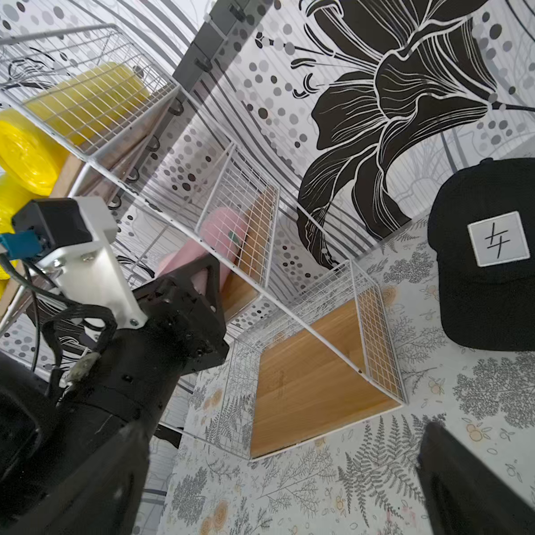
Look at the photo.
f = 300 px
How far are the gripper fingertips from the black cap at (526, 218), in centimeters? approx 35.0 centimeters
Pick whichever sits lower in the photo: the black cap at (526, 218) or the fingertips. the fingertips
